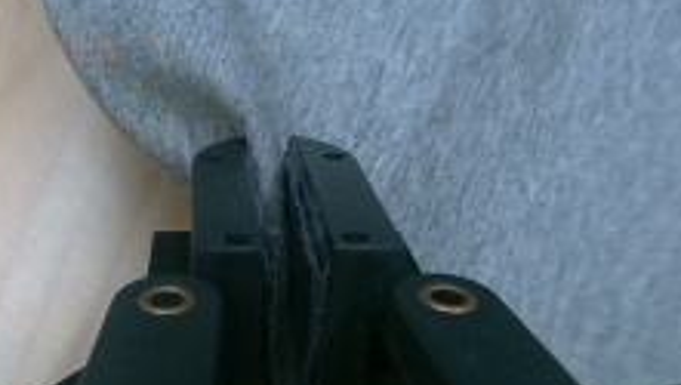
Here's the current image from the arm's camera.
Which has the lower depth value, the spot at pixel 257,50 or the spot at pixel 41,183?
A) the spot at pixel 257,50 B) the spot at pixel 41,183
A
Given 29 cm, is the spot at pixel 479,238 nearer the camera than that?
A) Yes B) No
A
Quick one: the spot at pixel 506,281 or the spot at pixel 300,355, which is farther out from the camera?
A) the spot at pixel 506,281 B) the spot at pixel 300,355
A
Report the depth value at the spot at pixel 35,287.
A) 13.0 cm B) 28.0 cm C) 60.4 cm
A
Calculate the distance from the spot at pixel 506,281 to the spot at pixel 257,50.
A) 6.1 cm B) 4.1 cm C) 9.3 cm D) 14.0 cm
A
